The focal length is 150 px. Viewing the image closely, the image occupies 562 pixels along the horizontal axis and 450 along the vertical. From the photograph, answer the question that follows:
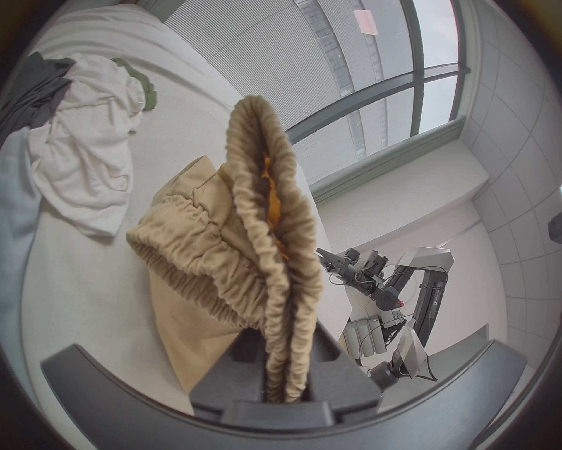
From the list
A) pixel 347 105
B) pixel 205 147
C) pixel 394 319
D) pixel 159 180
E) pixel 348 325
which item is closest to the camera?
pixel 159 180

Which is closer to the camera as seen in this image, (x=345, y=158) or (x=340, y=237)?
(x=345, y=158)

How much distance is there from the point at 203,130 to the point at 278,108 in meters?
1.051

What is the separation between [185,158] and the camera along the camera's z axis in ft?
0.808

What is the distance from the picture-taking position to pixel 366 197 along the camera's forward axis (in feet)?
5.927

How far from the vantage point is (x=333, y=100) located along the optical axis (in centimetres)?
106.4

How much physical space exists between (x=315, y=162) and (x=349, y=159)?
1.370ft

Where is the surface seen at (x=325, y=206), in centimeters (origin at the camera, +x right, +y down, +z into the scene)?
(61.4, -24.8, 202.8)

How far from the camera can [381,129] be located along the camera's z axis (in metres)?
1.266

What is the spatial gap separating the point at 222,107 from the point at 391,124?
1732 millimetres

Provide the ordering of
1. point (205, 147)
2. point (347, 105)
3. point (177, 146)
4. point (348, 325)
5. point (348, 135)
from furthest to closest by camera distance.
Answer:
point (348, 325), point (348, 135), point (347, 105), point (205, 147), point (177, 146)

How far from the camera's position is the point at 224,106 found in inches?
18.66

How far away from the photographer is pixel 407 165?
1585 mm

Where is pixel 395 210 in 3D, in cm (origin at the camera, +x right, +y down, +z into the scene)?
(143.2, -17.8, 161.4)

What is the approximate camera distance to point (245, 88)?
0.845 meters

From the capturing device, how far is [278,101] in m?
1.009

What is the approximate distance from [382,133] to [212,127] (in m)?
1.768

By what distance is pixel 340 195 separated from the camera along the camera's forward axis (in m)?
1.957

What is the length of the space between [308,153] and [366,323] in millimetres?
2340

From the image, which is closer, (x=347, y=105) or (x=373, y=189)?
(x=347, y=105)

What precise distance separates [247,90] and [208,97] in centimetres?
72.2

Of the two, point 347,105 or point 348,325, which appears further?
point 348,325

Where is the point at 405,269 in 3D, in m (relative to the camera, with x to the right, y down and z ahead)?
(0.313, 0.111, 0.305)
